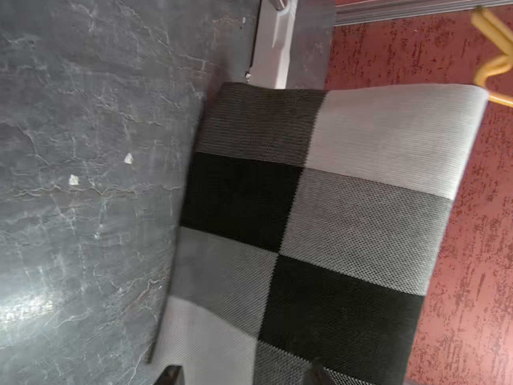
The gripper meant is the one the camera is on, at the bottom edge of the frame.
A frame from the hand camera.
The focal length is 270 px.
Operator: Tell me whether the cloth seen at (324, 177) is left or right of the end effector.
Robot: right
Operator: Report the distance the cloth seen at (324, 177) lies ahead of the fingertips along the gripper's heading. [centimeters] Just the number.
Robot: 15.6
